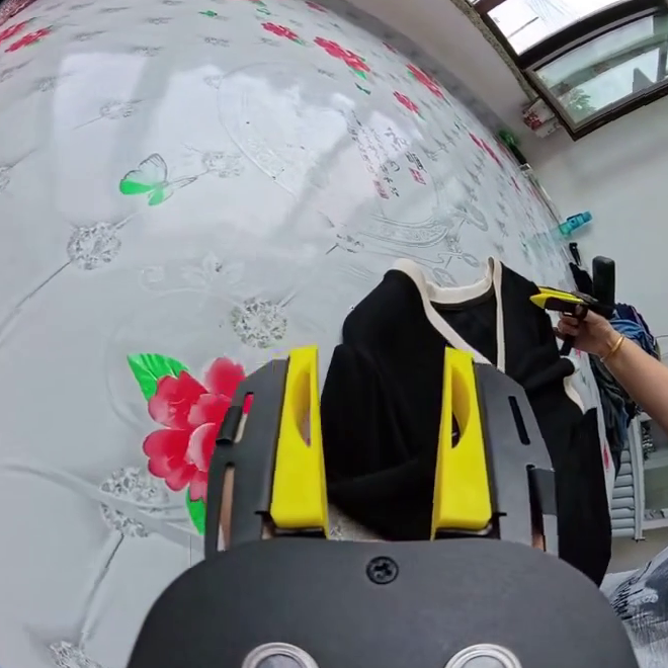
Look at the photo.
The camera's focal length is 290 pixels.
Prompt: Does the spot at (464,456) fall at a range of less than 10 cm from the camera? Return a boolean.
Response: True

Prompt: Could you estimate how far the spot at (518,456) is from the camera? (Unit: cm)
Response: The camera is 6.4 cm from the spot at (518,456).

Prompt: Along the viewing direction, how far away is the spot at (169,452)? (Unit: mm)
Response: Its depth is about 108 mm.

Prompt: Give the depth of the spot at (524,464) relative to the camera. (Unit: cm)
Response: Close to 6.2 cm.

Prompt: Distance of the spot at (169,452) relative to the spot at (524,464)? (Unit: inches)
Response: 5.2 in

